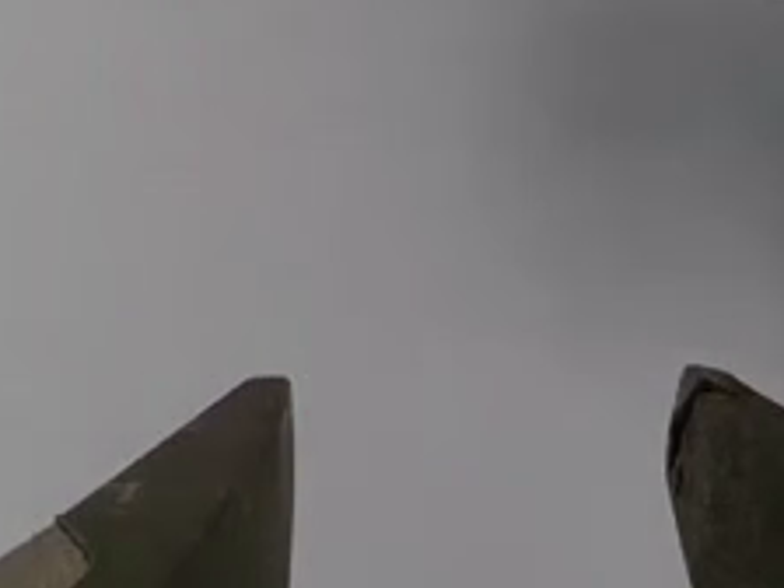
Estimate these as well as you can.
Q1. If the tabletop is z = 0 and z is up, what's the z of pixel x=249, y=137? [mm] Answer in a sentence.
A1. Its height is 0 millimetres.

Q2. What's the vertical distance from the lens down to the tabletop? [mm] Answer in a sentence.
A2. The camera is at 222 millimetres.

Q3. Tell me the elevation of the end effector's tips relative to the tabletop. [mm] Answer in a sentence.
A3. I'd estimate 114 millimetres.

